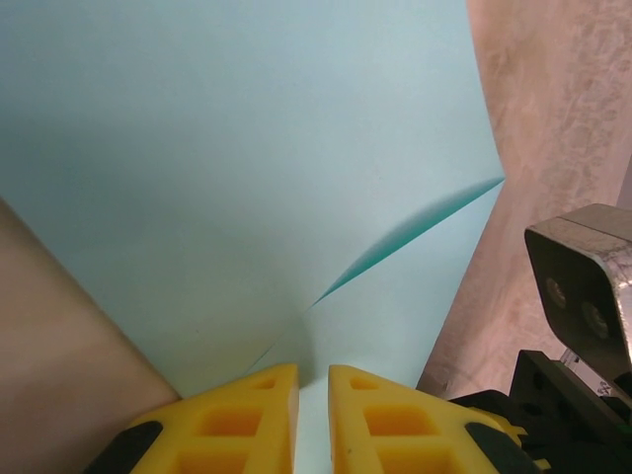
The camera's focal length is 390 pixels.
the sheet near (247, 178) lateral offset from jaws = left by 12 mm
